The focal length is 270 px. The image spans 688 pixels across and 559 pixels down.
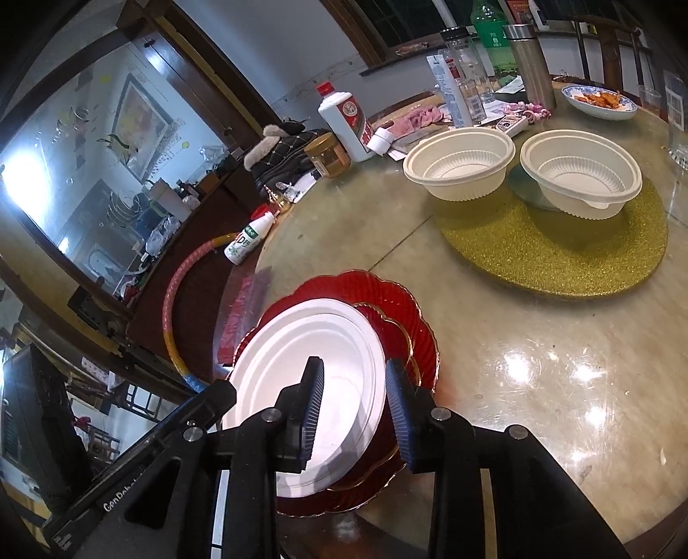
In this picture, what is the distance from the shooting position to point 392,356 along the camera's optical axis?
0.186 metres

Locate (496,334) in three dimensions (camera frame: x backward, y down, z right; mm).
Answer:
(-211, 35, 131)

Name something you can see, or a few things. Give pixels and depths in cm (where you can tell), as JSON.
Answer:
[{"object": "food dish", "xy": [600, 101]}, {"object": "gold mat", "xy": [559, 254], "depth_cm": 19.1}, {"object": "red plate", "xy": [404, 318], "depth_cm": 18.7}]

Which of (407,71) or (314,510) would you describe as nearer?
(314,510)

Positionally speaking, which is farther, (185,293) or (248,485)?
(185,293)

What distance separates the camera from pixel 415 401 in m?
0.090

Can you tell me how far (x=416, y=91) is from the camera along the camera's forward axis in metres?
1.211

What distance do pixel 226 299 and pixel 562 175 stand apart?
0.625 meters

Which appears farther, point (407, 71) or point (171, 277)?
point (407, 71)

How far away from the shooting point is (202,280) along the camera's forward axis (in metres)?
1.098

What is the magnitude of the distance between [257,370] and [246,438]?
16.0 centimetres

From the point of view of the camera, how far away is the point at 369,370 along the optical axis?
0.497ft

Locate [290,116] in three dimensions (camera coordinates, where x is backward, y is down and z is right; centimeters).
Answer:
(-162.2, -134.7, -45.2)

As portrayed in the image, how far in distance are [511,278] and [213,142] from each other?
5.653 feet

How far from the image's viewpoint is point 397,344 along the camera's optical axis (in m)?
0.188

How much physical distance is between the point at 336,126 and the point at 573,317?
50.1 cm

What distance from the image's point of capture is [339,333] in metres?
0.193

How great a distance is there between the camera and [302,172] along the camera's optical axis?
666 millimetres
